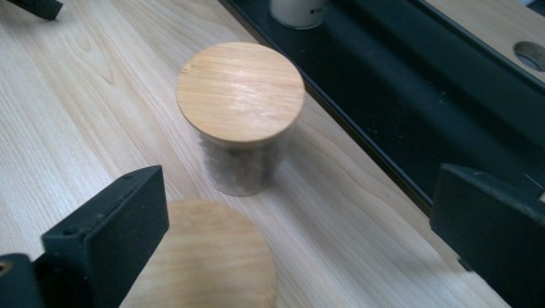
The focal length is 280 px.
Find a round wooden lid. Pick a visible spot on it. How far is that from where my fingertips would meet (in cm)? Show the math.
Where the fingertips would meet: pixel (294, 170), depth: about 11.2 cm
Round wooden lid: pixel (241, 86), depth: about 14.7 cm
Forward = object depth - fingertip depth = 14.7 - 11.2 = 3.5 cm
Right of the fingertips: about -2.5 cm
Down from the fingertips: about -4.2 cm
Total distance = sqrt(forward^2 + right^2 + down^2) = sqrt(3.5^2 + (-2.5)^2 + (-4.2)^2) = 6.0 cm
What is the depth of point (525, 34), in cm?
33.8
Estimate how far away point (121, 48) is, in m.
0.26
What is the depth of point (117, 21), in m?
0.28
